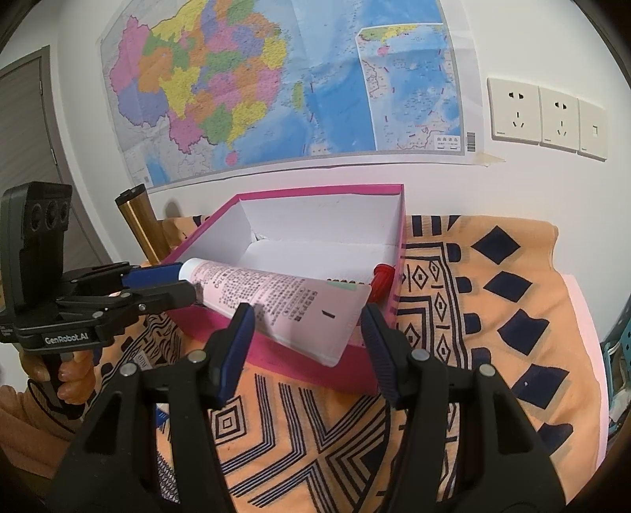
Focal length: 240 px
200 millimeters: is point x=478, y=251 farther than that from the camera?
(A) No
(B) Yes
(B) Yes

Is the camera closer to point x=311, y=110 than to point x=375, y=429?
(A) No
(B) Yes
(A) No

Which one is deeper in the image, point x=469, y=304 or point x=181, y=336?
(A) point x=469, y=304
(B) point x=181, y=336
(B) point x=181, y=336

